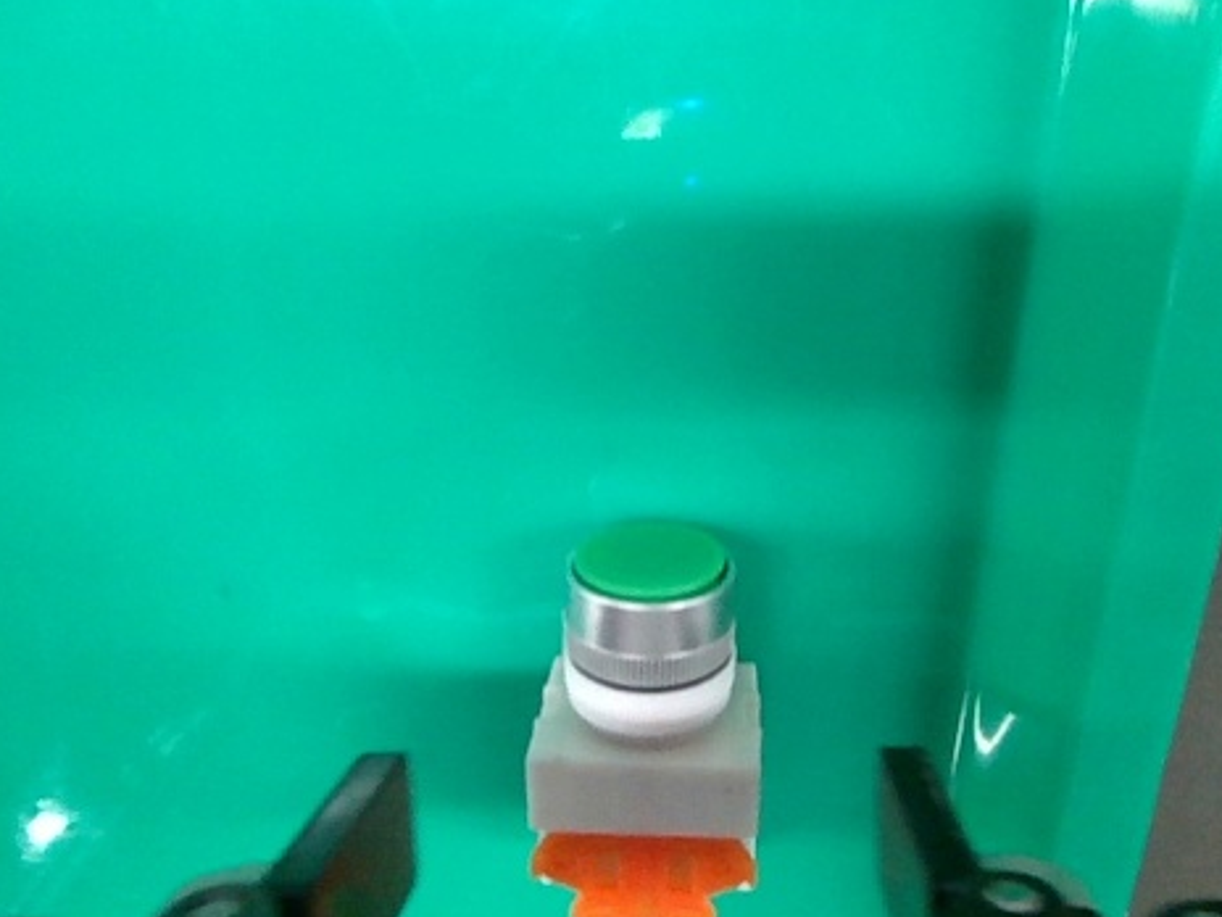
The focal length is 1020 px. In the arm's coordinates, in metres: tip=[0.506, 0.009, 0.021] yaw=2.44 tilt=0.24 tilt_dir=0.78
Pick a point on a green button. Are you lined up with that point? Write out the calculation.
Green button: pixel (643, 702)
Where the gripper would land: (647, 834)
Gap right in the picture ~ 0.001 m
Gap up in the picture ~ 0.025 m
Picture right, in the arm's axes = (cos(yaw), sin(yaw)) = (cos(2.44), sin(2.44)) = (-0.764, 0.645)
Picture up, in the arm's axes = (-sin(yaw), cos(yaw)) = (-0.645, -0.764)
Move = gap right * picture right + gap up * picture up = 0.001 * (-0.764, 0.645) + 0.025 * (-0.645, -0.764) = (-0.017, -0.018) m
Goal = tip + move = (0.506, 0.009) + (-0.017, -0.018) = (0.489, -0.009) m
Length of the move = sqrt((-0.017)**2 + (-0.018)**2) = 0.025 m
Lined up (within 0.02 m)? 0.025 >= 0.02, so no
